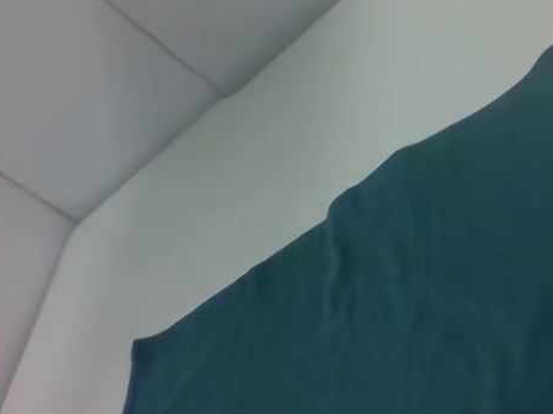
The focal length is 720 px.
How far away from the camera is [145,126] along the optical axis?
3.494 ft

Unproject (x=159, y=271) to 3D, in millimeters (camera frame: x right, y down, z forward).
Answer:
(-135, 74, 845)

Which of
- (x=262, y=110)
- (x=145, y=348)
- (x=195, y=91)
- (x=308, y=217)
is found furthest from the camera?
(x=195, y=91)

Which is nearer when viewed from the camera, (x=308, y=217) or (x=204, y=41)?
(x=308, y=217)

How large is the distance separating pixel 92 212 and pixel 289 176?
1.916ft

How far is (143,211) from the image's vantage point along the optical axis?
1013mm

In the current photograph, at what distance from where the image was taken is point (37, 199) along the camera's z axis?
47.45 inches

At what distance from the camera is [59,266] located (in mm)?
1184

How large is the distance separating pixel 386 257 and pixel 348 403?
4.35 inches

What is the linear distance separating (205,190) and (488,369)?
530 millimetres

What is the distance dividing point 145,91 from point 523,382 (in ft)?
2.49

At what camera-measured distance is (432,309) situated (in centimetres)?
45.6

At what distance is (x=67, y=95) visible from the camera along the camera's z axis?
104.0 cm

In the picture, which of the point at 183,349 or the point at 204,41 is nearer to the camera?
the point at 183,349

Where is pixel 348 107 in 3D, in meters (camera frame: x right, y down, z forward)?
(0.070, -0.097, 0.702)

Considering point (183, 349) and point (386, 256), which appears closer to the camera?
point (386, 256)

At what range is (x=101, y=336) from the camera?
875 mm

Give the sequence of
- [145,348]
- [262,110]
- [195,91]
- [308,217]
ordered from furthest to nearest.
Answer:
[195,91]
[262,110]
[145,348]
[308,217]

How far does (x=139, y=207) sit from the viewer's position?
1.03 meters

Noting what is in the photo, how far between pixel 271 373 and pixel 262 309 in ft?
0.24

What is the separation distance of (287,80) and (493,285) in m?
0.49

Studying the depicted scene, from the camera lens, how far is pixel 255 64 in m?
0.96

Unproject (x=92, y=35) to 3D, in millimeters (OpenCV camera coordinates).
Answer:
(-240, -225, 966)
